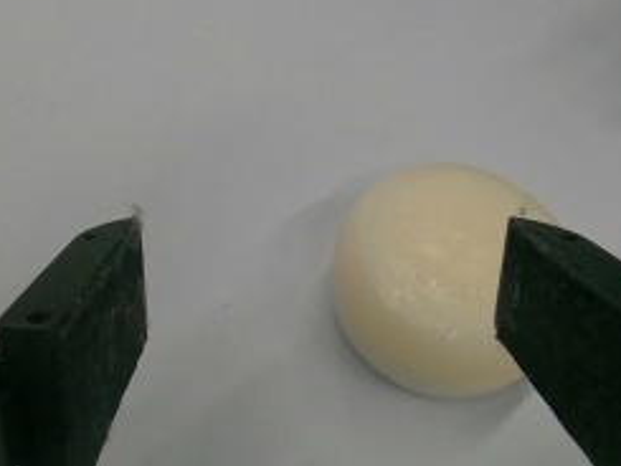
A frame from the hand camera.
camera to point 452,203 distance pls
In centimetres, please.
16.0 centimetres.
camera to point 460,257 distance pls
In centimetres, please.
15.0 centimetres.
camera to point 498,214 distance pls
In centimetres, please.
16.0 centimetres.
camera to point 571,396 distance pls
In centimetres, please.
8.4 centimetres.
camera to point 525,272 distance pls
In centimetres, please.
9.4 centimetres.
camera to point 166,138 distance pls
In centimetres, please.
21.1 centimetres.
